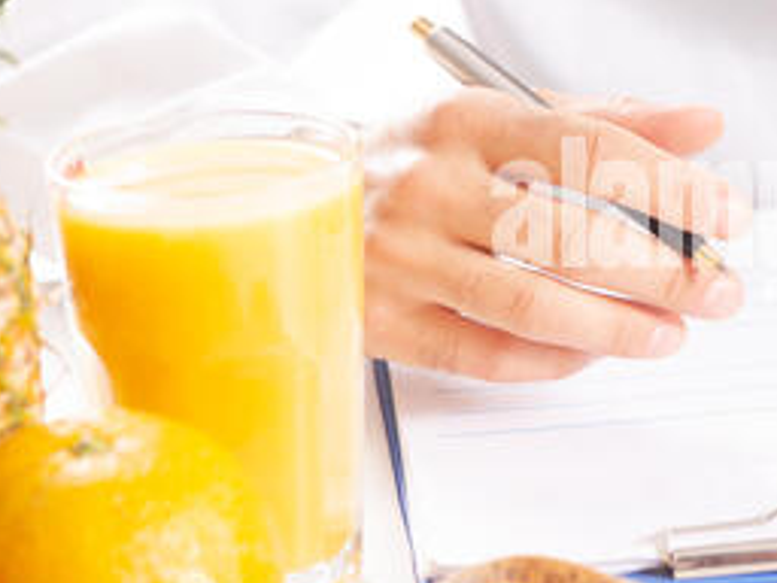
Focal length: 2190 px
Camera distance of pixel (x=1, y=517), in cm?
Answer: The distance between the lens and pixel (x=1, y=517) is 51.1 cm.
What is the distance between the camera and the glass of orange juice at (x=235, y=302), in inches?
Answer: From the lens, the glass of orange juice at (x=235, y=302) is about 21.7 in away.
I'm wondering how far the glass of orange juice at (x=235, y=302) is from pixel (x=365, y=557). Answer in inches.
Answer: As the crow flies, pixel (x=365, y=557) to the glass of orange juice at (x=235, y=302) is 3.6 in.
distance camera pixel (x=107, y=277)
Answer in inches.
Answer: The range from the camera to pixel (x=107, y=277) is 21.7 in.
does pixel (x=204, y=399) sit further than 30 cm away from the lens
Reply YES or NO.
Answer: YES
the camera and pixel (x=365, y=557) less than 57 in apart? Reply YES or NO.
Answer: YES
